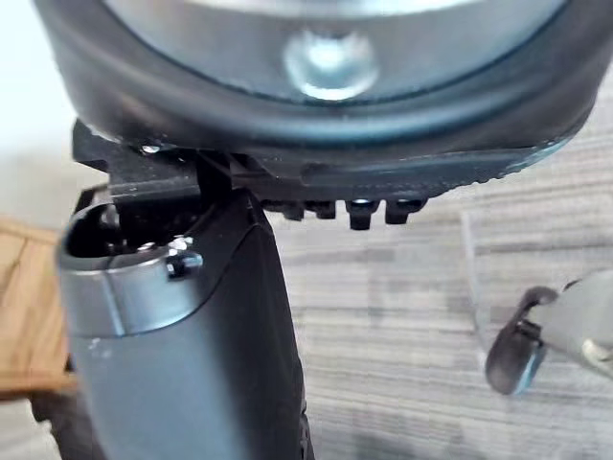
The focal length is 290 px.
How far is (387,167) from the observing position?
6.8 cm

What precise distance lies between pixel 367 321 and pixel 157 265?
0.516 meters

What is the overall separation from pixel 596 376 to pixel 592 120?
381mm

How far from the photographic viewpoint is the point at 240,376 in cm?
5.9

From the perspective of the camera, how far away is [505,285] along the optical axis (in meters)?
0.450

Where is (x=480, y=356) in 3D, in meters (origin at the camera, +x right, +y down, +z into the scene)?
(0.258, 0.187, 0.445)

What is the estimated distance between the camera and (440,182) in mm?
75

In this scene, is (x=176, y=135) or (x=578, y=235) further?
(x=578, y=235)

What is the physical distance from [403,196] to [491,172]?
0.077 ft

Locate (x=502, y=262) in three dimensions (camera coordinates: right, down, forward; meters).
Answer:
(0.300, 0.044, 0.458)

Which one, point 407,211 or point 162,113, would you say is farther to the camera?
point 407,211

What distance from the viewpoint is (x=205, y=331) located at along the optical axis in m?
0.054

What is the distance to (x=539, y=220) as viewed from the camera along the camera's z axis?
0.448 metres

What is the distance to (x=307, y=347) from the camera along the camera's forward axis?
1.840ft

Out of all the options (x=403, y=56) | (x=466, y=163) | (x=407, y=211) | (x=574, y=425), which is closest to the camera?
(x=403, y=56)

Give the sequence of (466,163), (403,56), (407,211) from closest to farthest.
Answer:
(403,56) < (466,163) < (407,211)

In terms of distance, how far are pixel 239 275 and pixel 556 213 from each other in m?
0.545

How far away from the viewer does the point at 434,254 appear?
0.502 metres

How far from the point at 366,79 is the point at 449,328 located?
50.5 centimetres

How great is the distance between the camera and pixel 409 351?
487 millimetres

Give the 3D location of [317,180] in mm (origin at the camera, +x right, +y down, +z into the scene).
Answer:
(1, -13, 72)

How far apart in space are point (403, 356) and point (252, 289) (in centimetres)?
49.5

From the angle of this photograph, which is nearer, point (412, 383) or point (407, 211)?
point (407, 211)
